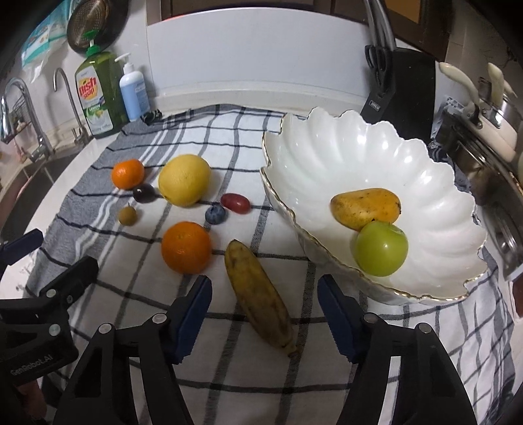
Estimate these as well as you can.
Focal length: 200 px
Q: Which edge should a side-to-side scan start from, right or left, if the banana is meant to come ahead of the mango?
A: left
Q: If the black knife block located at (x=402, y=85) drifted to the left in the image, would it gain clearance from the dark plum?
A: no
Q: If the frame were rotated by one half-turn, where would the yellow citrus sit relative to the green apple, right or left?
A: right
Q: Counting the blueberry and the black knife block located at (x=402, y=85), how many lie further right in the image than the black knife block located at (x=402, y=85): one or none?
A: none
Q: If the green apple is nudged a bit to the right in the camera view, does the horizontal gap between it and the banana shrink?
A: no
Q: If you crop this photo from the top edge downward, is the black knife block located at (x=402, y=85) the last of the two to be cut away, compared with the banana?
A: no
